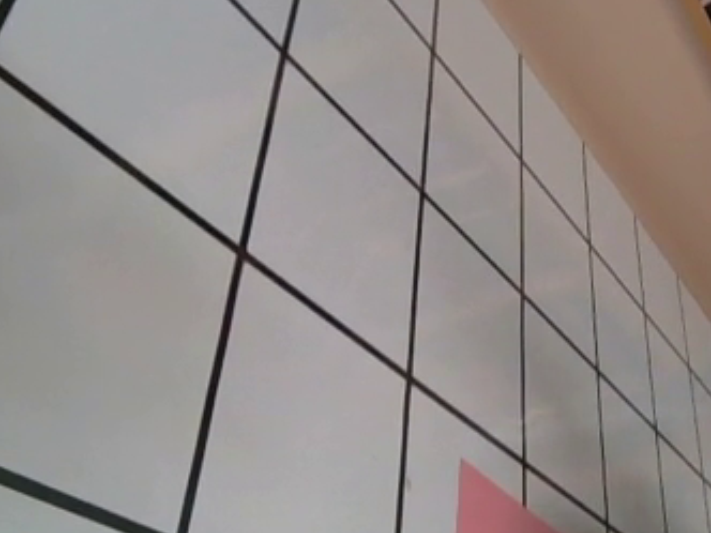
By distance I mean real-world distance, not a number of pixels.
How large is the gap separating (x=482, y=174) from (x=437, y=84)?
5.5 cm

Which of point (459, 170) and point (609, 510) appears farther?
point (609, 510)

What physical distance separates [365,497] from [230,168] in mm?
126

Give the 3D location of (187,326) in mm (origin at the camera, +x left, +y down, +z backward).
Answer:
(51, 18, -258)

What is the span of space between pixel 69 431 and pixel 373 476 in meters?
0.129

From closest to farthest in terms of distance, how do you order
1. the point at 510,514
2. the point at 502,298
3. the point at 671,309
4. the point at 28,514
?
the point at 28,514
the point at 510,514
the point at 502,298
the point at 671,309

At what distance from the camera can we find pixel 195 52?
0.987 feet

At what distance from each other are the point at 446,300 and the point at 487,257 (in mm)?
59

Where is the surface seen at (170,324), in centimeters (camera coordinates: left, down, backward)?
(5.5, 1.7, -25.3)

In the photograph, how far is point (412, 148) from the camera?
1.345ft

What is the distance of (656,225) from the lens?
732mm

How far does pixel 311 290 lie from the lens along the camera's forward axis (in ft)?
1.029

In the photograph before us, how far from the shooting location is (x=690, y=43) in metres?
0.600

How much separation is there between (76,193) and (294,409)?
100 millimetres

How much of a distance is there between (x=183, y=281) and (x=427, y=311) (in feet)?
0.469

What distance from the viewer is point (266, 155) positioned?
0.316m

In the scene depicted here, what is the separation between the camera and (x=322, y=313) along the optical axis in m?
0.314

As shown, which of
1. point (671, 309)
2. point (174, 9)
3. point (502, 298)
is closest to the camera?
point (174, 9)

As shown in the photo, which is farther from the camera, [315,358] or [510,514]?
[510,514]

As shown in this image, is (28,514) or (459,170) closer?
(28,514)

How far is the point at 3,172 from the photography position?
223 millimetres

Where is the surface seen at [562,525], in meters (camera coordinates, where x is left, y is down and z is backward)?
(-0.106, 0.133, -0.425)

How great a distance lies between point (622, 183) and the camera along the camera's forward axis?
0.686 meters
